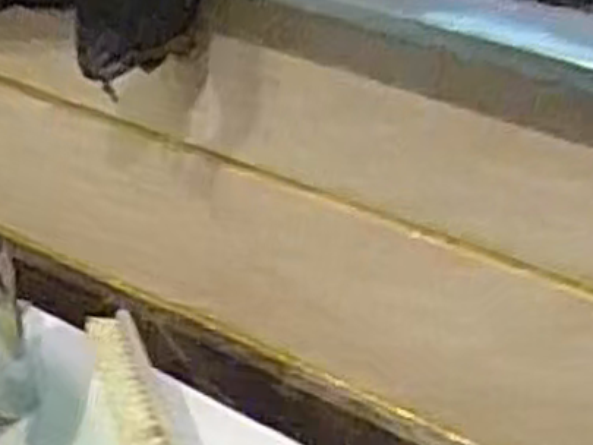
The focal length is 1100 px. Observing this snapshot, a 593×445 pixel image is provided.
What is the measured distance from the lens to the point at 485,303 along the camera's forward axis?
57.2 centimetres

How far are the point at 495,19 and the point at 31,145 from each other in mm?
340

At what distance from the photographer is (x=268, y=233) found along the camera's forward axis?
25.06 inches

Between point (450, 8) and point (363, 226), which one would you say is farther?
point (363, 226)

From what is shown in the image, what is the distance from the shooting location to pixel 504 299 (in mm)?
565

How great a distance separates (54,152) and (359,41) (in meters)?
0.26

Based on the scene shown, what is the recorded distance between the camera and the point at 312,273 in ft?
2.08

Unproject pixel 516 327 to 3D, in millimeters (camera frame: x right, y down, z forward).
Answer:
(108, 53, 566)

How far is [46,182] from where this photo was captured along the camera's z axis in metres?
0.73

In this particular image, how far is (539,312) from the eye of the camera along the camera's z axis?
1.808ft

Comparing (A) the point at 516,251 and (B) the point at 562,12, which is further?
(A) the point at 516,251

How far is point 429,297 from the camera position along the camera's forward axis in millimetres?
590

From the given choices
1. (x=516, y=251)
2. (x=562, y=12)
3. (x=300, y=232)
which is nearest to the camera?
(x=562, y=12)

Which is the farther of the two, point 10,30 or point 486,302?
point 10,30

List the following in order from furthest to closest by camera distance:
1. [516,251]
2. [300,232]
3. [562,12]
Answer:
[300,232], [516,251], [562,12]

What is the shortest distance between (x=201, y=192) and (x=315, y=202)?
8.3 centimetres

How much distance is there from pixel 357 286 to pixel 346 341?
39 mm

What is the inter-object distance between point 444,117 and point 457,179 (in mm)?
30

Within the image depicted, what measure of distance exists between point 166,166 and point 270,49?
4.64 inches

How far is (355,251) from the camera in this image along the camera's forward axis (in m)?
0.60

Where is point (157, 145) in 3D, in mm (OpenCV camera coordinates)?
(-81, -45, 645)

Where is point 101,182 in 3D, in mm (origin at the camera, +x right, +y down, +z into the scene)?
(-123, -26, 699)

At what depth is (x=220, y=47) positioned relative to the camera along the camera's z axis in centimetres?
58.2
